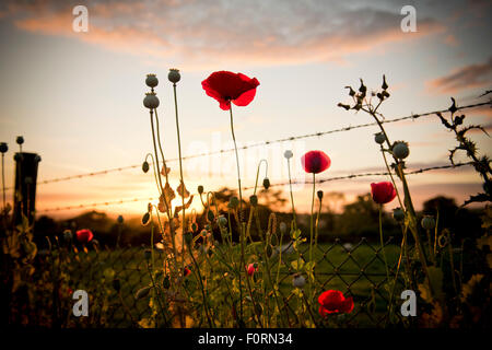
Input: Camera distance of the red poppy at (230, 89)?
Output: 89.6 centimetres.
Input: What length does the red poppy at (230, 89) have?
Output: 10.0 centimetres.
